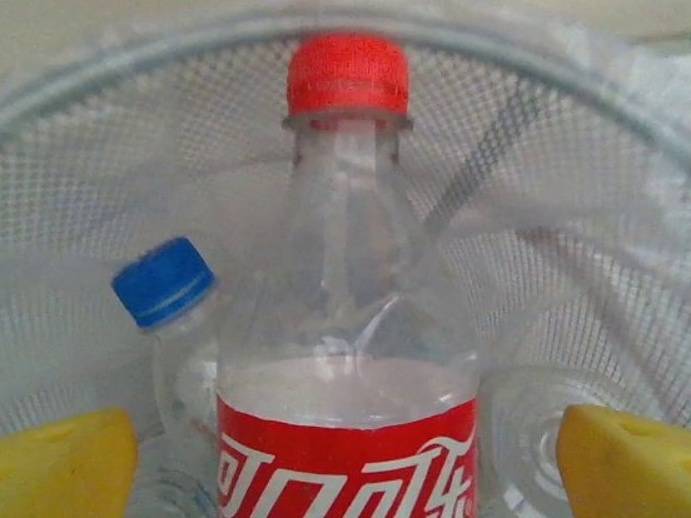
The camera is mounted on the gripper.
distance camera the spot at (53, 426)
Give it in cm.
Around 8.3cm
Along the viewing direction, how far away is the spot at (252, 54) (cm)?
Around 12.7cm
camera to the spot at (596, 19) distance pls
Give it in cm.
Around 44.8cm
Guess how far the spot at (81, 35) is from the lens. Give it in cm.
Around 33.9cm
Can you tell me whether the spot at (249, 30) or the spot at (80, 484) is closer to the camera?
The spot at (80, 484)
